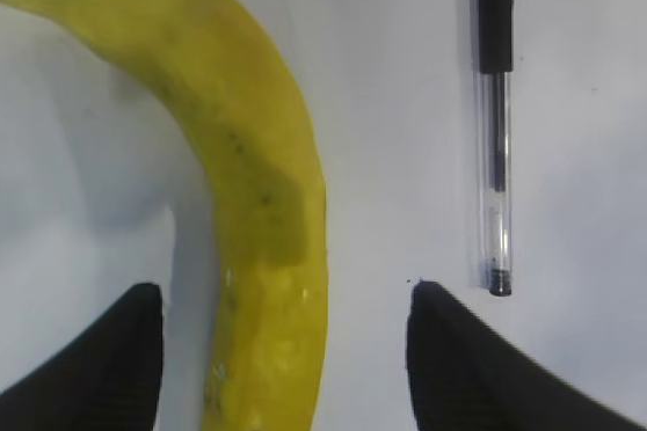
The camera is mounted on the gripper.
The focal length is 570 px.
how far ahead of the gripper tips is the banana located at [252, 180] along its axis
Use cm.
4
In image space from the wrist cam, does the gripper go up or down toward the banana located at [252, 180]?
up
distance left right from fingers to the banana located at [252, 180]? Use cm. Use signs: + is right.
-1
